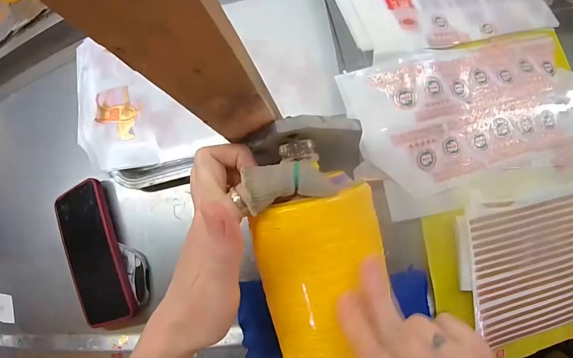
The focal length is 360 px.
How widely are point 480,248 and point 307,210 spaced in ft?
0.655

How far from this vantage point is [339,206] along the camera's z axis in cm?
21.8

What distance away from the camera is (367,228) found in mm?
224

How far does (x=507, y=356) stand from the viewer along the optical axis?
0.298 metres

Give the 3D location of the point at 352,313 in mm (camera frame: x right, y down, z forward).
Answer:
(40, 81, 207)

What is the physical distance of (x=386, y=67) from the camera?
343 mm

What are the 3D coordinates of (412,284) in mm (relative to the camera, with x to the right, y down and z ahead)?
(130, 105, 344)

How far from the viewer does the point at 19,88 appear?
1.502ft

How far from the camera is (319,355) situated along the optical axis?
222 mm

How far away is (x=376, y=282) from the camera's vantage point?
0.211 m

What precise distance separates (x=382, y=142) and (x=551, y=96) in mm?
219

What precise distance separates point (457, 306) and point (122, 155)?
0.392m

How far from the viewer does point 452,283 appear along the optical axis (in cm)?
32.0

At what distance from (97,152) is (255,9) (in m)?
0.244

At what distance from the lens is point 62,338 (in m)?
0.392

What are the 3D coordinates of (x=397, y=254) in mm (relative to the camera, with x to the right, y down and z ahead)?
(110, 73, 341)
